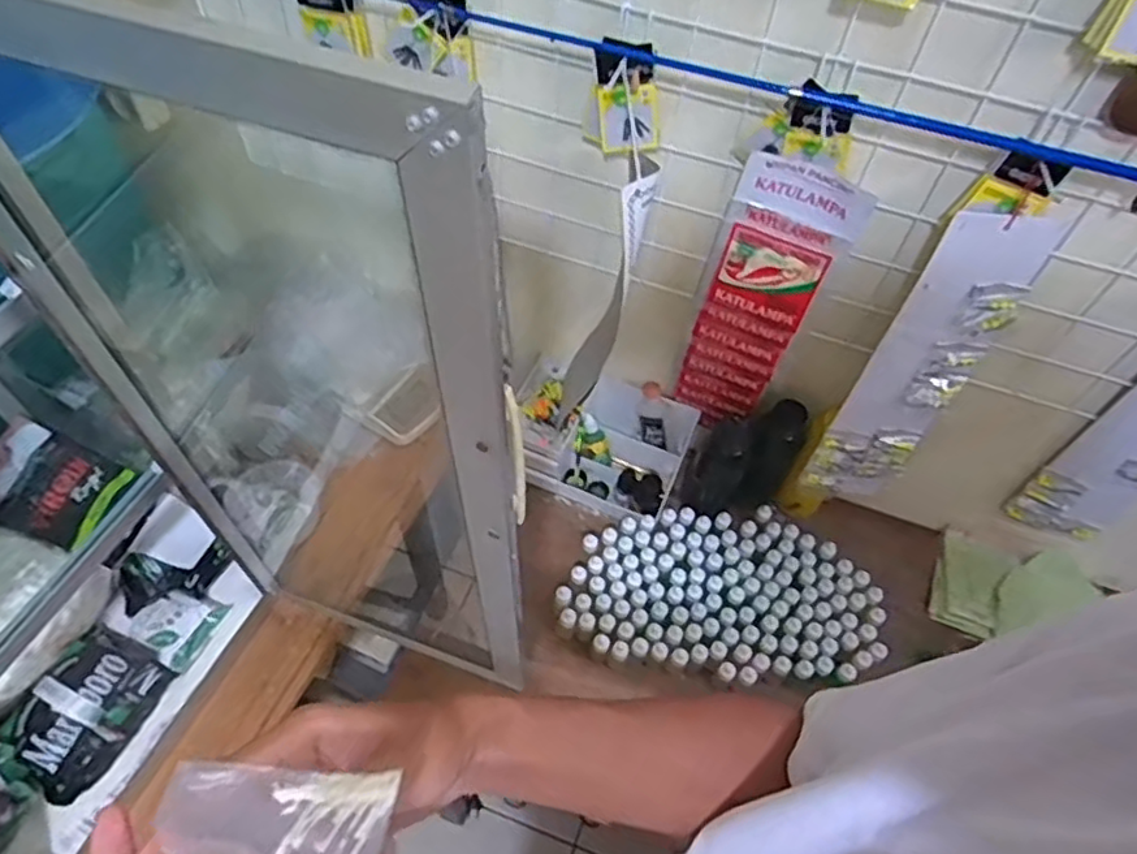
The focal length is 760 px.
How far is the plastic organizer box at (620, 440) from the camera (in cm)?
98.8
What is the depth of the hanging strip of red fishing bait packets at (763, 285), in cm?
79.7
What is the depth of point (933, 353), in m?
0.753
